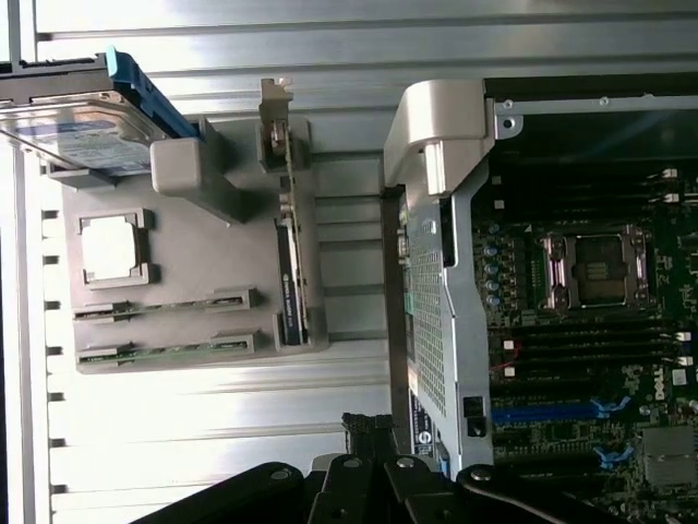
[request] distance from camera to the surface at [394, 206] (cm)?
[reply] Around 36.5 centimeters.
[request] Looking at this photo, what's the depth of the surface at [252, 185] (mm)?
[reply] Roughly 372 millimeters.
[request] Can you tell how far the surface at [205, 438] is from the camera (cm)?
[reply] 37.1 centimeters or so.
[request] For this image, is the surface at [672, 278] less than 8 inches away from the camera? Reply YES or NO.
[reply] NO
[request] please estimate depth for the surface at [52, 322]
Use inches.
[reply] Approximately 14.7 inches.
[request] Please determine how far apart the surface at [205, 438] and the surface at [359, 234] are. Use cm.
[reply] Around 22.3 centimeters, point to point.
